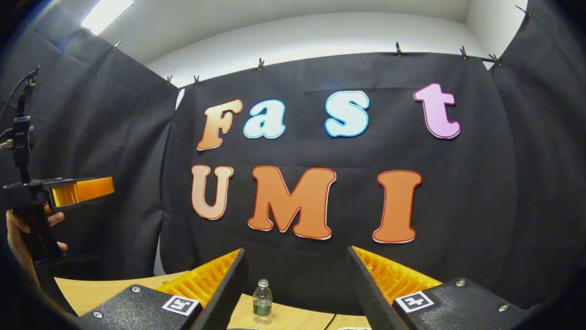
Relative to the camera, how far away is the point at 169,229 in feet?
3.042

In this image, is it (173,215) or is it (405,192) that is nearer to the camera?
(405,192)

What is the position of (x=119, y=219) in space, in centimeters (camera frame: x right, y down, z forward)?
(-84.0, 29.0, 76.2)

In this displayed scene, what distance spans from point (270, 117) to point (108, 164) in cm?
80.8

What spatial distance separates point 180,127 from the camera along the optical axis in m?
1.015

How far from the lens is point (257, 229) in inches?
29.58

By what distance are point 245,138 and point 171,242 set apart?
2.335 feet

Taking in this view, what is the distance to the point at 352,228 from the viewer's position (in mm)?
632

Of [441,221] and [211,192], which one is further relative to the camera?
[211,192]

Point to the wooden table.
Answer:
(83,293)

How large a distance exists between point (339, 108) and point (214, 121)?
55.6cm

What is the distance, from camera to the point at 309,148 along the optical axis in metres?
0.728

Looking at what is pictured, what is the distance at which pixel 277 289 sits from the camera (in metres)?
0.680

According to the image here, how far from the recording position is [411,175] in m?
0.590

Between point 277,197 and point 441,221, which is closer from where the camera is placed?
point 441,221

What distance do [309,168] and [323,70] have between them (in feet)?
1.446

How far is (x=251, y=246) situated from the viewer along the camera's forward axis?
75.0 centimetres

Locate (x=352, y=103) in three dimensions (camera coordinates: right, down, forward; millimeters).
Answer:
(203, -239, 694)

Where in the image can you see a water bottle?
[262,300]
